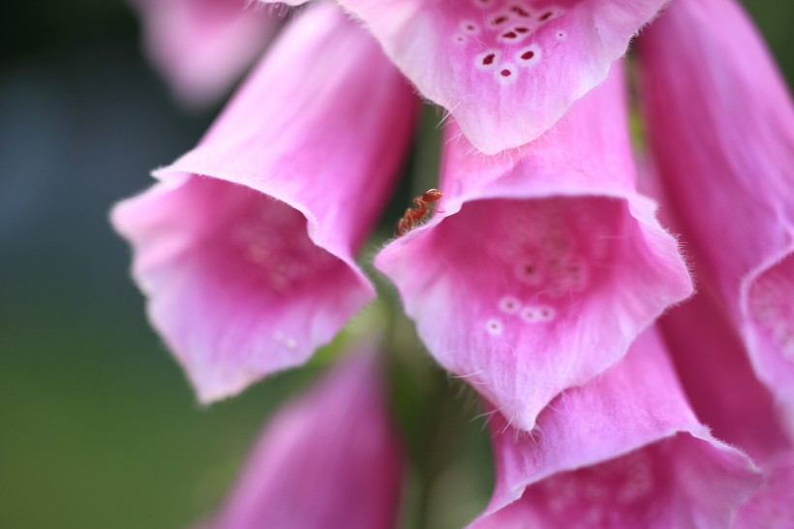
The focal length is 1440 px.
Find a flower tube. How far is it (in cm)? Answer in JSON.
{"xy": [537, 260], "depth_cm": 13.0}
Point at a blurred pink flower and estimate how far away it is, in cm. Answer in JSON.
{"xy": [618, 456], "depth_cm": 13.3}
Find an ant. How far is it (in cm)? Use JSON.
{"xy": [417, 211], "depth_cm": 12.9}
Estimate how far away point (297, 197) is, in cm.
13.2
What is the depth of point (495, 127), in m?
0.119
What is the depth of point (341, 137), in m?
0.142
